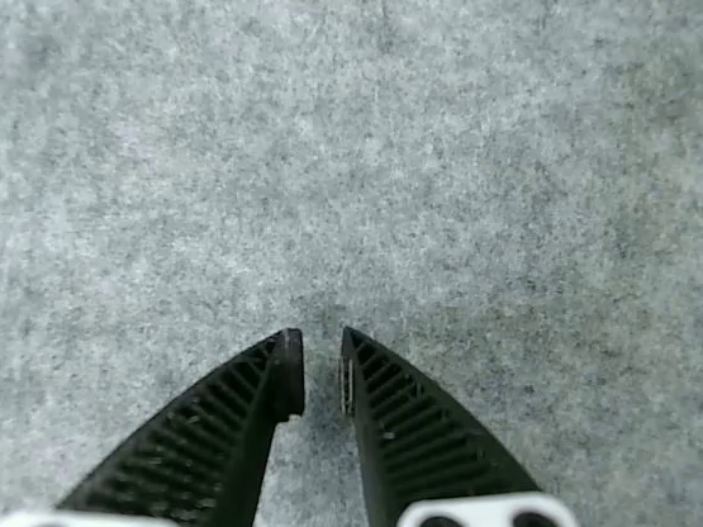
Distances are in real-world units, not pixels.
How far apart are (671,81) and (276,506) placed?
0.127m

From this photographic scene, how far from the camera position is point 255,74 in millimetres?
134

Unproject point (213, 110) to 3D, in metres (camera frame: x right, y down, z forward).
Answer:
(-0.033, -0.036, 0.134)

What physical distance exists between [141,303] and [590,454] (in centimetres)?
10.4

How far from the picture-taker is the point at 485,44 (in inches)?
5.19

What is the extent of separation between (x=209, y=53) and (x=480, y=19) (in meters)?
0.064

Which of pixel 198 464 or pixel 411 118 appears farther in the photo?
pixel 411 118

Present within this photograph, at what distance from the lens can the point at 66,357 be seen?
132mm

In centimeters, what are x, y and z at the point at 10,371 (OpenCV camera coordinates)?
(-8.0, 2.5, 13.3)

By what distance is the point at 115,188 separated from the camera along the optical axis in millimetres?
134

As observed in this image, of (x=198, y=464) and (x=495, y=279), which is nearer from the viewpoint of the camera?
(x=198, y=464)

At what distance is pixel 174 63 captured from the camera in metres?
0.136

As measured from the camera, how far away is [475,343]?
5.04 inches

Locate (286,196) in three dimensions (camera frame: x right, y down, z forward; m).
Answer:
(-0.015, -0.015, 0.132)

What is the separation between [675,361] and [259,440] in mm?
89

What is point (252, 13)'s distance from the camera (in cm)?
13.5

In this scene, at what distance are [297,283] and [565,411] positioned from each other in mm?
64

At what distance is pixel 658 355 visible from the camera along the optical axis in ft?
0.413

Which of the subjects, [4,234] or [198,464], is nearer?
[198,464]

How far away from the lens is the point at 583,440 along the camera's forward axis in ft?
0.413

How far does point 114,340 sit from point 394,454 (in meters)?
0.078
